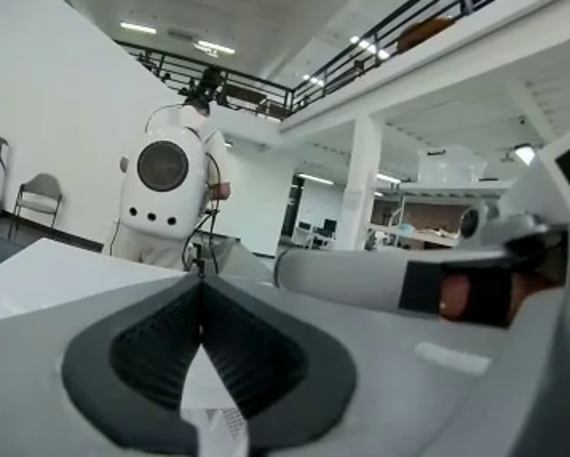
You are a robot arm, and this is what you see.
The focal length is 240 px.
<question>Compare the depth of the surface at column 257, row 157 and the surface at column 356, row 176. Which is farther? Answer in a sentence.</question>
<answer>The surface at column 257, row 157 sits farther back.</answer>
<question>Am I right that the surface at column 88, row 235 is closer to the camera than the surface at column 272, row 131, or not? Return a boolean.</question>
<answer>True</answer>
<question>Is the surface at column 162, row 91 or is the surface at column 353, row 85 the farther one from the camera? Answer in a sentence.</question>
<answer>The surface at column 353, row 85 is farther.</answer>
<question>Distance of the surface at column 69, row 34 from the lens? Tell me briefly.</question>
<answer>Somewhere near 1.55 m.</answer>
